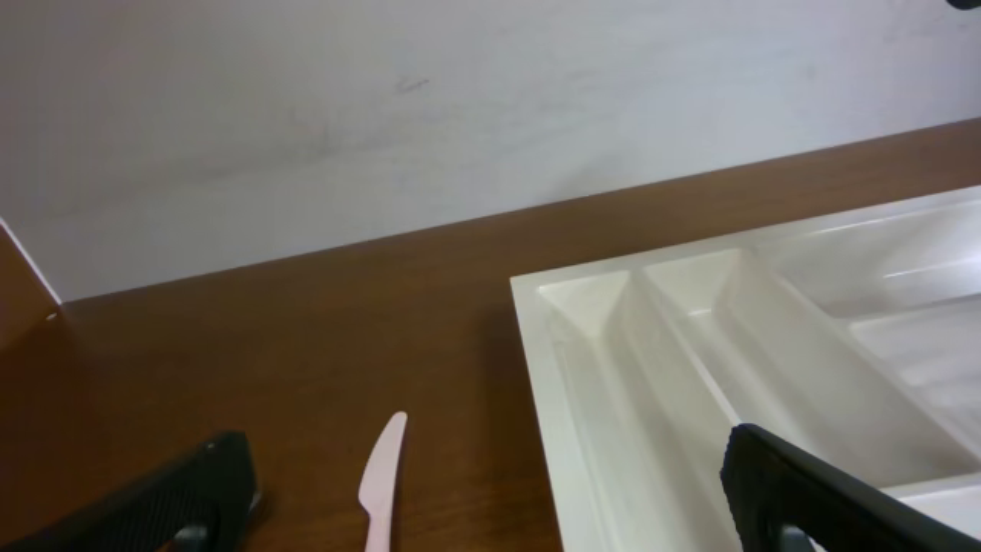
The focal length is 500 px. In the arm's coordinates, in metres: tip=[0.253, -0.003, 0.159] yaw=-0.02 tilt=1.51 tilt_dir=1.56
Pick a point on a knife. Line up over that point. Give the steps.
Knife: pixel (376, 492)
Where the gripper would land: below the image
Gap right in the image ≈ -0.101 m
Gap up in the image ≈ 0.129 m
Image right, in the arm's axes = (cos(yaw), sin(yaw)) = (cos(-0.02), sin(-0.02)) = (1.000, -0.020)
Image up, in the arm's axes = (-sin(yaw), cos(yaw)) = (0.020, 1.000)
Move = gap right × image right + gap up × image up = -0.101 × (1.000, -0.020) + 0.129 × (0.020, 1.000) = (-0.098, 0.131) m
Goal = tip + move = (0.253, -0.003) + (-0.098, 0.131) = (0.155, 0.128) m
Length of the move = √((-0.098)² + 0.131²) = 0.164 m
Lined up already (within 0.02 m)? 0.164 ≥ 0.02, so no
